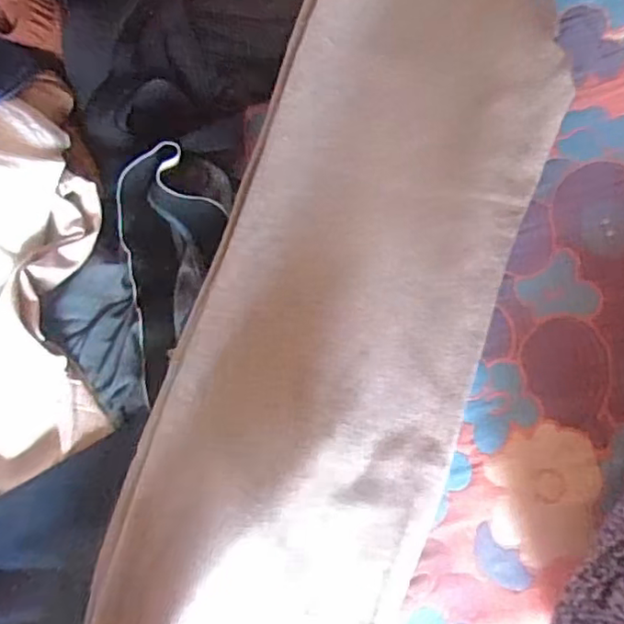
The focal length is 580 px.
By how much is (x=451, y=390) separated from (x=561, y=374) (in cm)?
9.4

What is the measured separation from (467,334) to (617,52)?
30.2 cm

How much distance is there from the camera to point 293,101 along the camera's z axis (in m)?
0.496

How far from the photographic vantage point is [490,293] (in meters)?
0.474

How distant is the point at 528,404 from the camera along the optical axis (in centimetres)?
47.0

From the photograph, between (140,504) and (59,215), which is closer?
(140,504)

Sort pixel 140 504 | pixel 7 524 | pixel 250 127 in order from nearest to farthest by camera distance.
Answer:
pixel 140 504 → pixel 7 524 → pixel 250 127

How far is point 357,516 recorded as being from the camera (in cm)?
47.5

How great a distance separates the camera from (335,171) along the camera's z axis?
0.501 meters

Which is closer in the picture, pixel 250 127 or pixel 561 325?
pixel 561 325

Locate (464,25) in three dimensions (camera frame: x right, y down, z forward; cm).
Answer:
(13.9, -26.3, 48.4)

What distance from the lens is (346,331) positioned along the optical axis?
1.621 ft

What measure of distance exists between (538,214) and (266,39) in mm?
323

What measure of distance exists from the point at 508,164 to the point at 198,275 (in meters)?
0.282

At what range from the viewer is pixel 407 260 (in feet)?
1.630

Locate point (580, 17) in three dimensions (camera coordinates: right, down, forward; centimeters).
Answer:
(25.8, -28.3, 48.9)

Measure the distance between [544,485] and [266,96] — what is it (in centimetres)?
43.8

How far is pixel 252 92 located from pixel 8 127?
0.678 feet

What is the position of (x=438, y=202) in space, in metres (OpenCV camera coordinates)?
(0.113, -0.097, 0.494)

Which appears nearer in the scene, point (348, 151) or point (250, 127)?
point (348, 151)

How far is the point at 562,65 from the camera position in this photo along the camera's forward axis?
17.05 inches

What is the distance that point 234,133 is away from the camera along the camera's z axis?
1.868 feet

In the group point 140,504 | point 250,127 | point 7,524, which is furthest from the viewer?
point 250,127
